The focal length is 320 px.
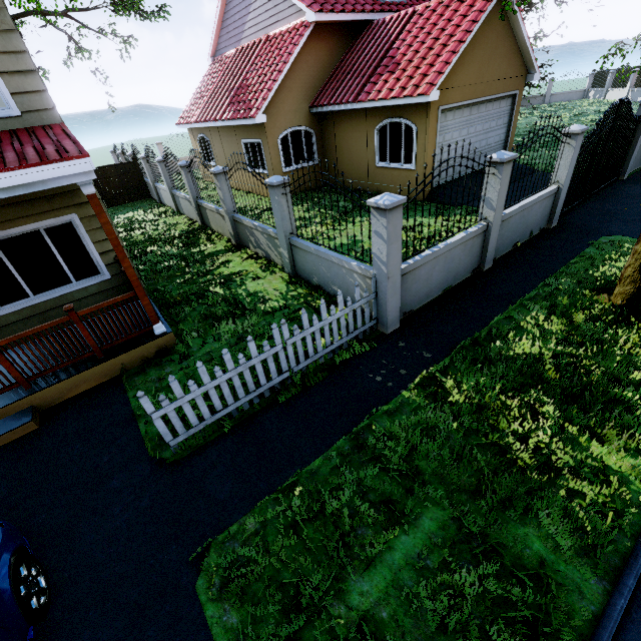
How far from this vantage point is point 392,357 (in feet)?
18.3

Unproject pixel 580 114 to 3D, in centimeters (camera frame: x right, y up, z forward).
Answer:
(2087, 1653, 2573)

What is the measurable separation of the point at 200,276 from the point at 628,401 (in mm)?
9194

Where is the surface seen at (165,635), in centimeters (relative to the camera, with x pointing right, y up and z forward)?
(-143, -290, 295)

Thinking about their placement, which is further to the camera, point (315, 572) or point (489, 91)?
point (489, 91)

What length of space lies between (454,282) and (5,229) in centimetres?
877

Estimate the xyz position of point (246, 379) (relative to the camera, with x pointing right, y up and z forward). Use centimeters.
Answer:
(-110, -87, 478)

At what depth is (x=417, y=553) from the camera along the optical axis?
3273 millimetres

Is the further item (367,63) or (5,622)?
(367,63)

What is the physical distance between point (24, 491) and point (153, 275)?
624cm

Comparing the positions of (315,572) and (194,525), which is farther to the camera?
(194,525)

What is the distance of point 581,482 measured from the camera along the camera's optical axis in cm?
368

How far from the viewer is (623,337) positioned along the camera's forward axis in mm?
5207

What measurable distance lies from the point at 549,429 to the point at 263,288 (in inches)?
245

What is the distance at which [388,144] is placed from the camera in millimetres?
12367

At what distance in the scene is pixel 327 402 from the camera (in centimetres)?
495

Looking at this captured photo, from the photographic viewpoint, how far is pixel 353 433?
14.6ft

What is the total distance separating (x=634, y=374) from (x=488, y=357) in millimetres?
1995

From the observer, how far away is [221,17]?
1725 cm

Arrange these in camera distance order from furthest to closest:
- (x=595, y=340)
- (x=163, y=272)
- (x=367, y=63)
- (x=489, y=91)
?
(x=367, y=63)
(x=489, y=91)
(x=163, y=272)
(x=595, y=340)

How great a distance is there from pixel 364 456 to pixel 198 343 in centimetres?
402

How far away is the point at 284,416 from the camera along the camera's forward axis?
190 inches

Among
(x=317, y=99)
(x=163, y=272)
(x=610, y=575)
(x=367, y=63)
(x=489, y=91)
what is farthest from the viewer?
(x=317, y=99)
